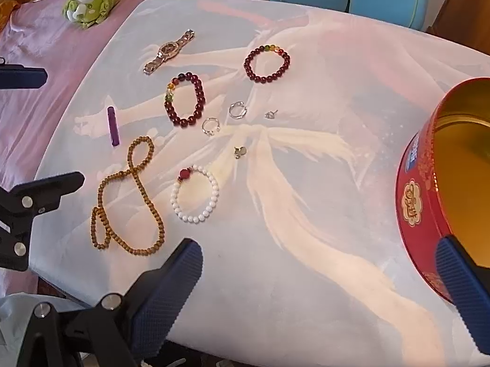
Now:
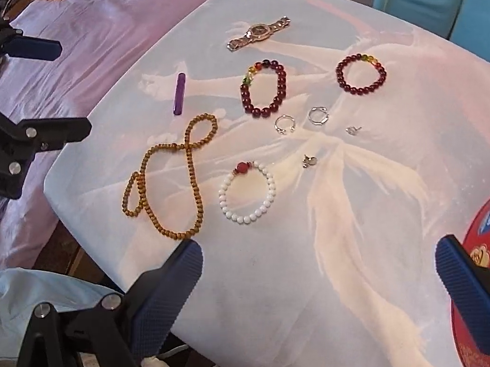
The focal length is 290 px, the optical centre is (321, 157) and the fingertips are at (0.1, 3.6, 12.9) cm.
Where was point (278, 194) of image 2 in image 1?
[221, 188]
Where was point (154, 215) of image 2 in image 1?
[122, 240]
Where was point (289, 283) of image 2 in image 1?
[255, 263]
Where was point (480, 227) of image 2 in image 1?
[406, 166]
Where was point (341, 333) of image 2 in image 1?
[315, 294]
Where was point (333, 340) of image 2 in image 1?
[311, 302]
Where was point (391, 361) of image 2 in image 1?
[369, 306]
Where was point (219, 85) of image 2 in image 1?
[145, 108]
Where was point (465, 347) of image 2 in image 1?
[430, 274]
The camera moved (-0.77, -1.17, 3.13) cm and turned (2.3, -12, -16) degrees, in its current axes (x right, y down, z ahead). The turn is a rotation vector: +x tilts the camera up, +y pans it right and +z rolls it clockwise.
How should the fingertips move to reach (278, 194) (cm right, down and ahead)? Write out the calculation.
Same point in image 1: (221, 188)
Lens distortion: small
Without the rotation = (221, 188) rotated by (-2.3, 12, 16) degrees = (278, 179)
Disparity in y = 179 - 194 = -15 px
Pixels from centre = 179 - 157 = 22 px
Depth = (focal length * move down - pixels from centre * move ahead) / disparity = (290 * (-1.17) - 22 * 3.13) / (-15) = (-339.3 - 68.86) / (-15) = -408.16 / (-15) = 27.2 cm
Right of the camera = (x - centre x) * depth / focal length = (278 - 321) * 27.2 / 290 = -4.0 cm
Down from the camera = (y - centre y) * depth / focal length = (194 - 157) * 27.2 / 290 = 3.5 cm
Offset = (right, down, depth) - fingertips = (-4.0, 3.5, 27.2) - (0.1, 3.6, 12.9) = (-4.1, -0.1, 14.3) cm
Between the fingers? no
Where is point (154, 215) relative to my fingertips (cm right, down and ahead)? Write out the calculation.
Same point in image 1: (122, 240)
Lens distortion: too large to triangulate
Depth ≈ 24.4 cm
Right of the camera ≈ -16.2 cm
Down from the camera ≈ 5.6 cm
Offset = (right, down, depth) - fingertips = (-16.2, 5.6, 24.4) - (0.1, 3.6, 12.9) = (-16.3, 2.0, 11.5) cm
Between the fingers? no
